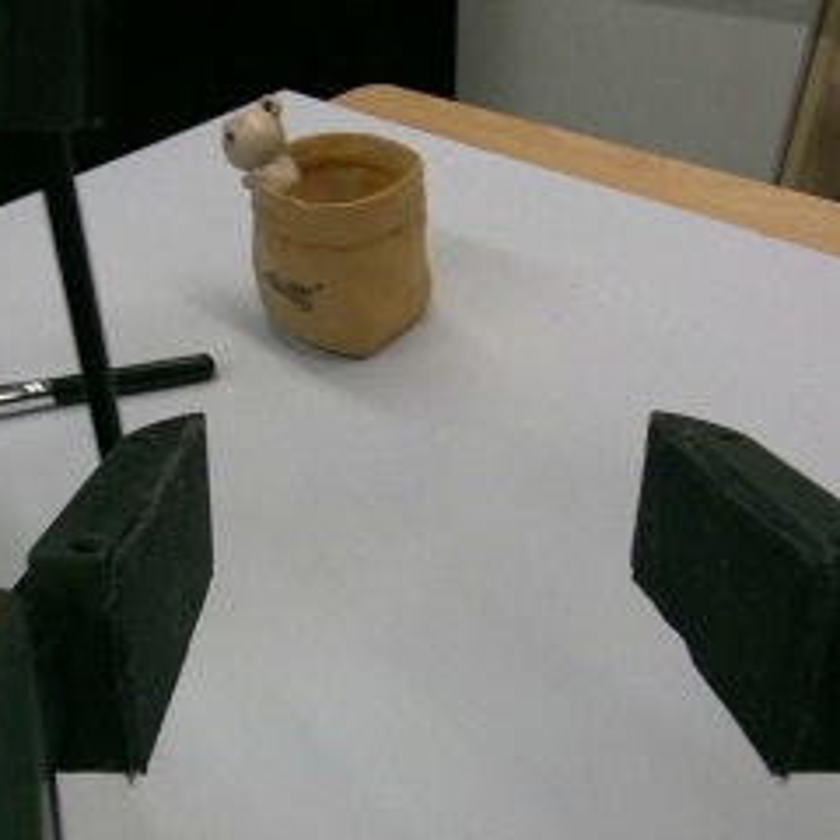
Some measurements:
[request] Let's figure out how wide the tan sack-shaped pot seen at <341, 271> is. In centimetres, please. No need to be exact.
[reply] Approximately 8 cm
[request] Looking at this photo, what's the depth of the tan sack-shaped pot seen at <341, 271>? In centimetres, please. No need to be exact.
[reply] Approximately 32 cm
